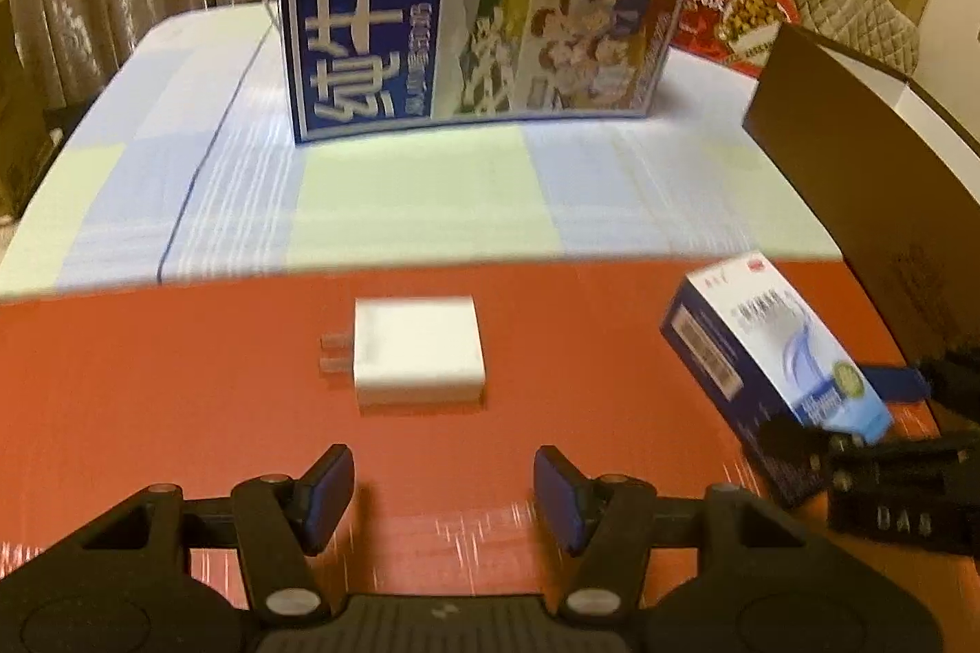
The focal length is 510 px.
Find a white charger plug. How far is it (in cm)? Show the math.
Position in the image: (418, 352)
Edges: (401, 298), (404, 406)
Span in pixels = sqrt((404 - 401)^2 + (406 - 298)^2) = 108 px
Actual span: about 4.5 cm
Distance from the camera = focal length * actual span / span in pixels = 510 * 4.5 / 108 = 21.2 cm
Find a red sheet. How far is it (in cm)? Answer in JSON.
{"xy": [150, 390], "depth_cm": 20.5}
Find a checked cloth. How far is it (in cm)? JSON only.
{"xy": [390, 197], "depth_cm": 28.8}
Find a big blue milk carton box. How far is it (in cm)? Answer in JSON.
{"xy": [480, 12], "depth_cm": 26.8}
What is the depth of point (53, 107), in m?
1.166
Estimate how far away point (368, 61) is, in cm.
27.8
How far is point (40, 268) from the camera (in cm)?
23.9
